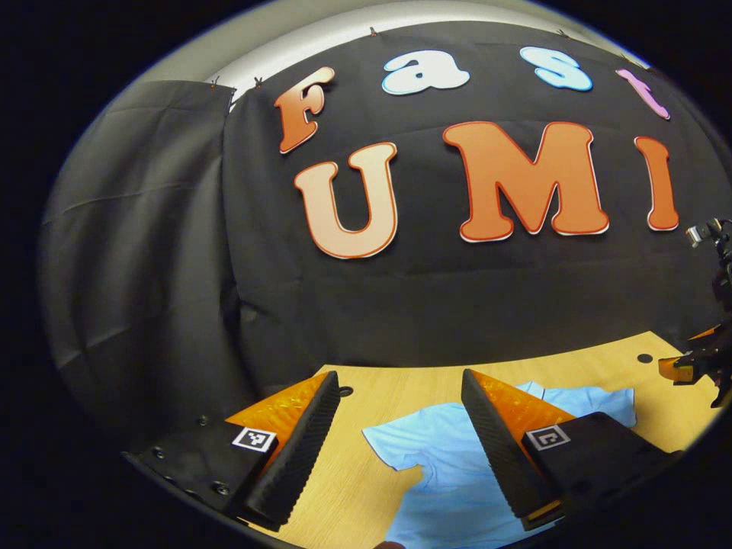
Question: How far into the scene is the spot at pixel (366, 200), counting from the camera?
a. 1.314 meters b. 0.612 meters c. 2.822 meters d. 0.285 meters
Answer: b

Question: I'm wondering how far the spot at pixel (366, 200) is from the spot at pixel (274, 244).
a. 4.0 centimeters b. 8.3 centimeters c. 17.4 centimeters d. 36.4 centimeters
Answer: d

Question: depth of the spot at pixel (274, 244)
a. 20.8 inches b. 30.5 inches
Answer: b

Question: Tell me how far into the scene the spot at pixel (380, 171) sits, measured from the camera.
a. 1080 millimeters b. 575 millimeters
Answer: b

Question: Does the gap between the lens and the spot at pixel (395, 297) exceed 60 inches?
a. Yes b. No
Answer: b

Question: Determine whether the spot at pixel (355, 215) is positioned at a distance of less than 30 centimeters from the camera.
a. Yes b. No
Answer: b

